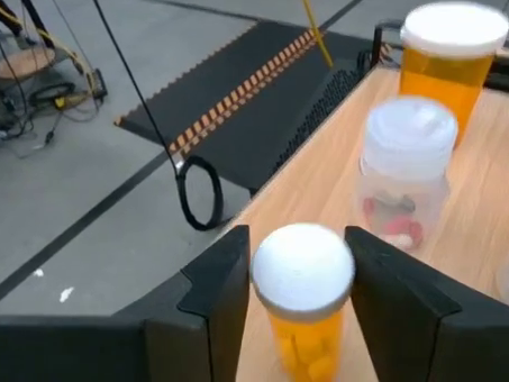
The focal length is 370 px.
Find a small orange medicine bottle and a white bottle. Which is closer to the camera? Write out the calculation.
Small orange medicine bottle: pixel (302, 263), depth ≈ 9.3 cm
White bottle: pixel (410, 133), depth ≈ 12.9 cm
Depths: 9.3 < 12.9
Closer to the camera: small orange medicine bottle
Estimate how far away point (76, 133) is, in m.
1.974
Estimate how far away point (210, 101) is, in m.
2.040
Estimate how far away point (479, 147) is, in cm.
20.1
